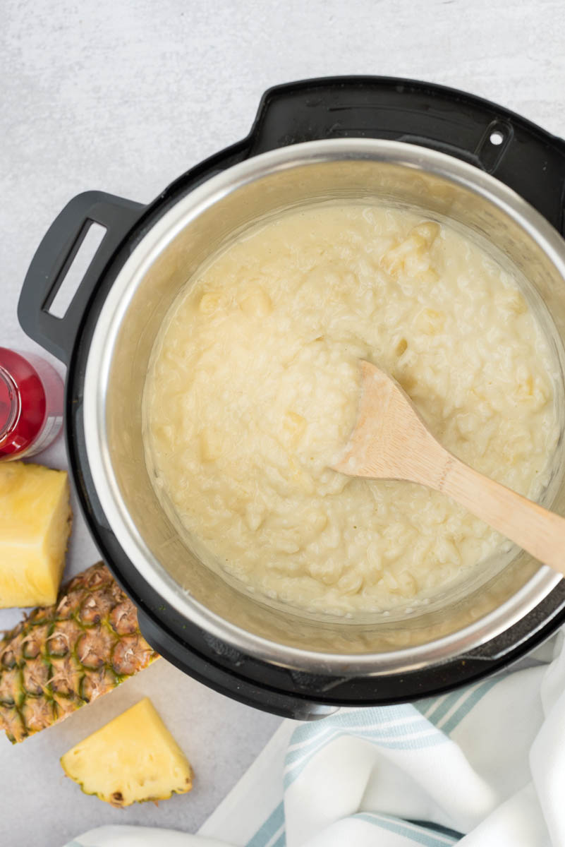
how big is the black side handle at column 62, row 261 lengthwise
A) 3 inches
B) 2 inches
A)

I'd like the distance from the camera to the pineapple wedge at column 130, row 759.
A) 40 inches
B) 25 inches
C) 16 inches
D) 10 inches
B)

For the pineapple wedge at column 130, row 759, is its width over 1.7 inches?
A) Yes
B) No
A)

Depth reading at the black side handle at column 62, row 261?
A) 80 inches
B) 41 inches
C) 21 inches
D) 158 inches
C)

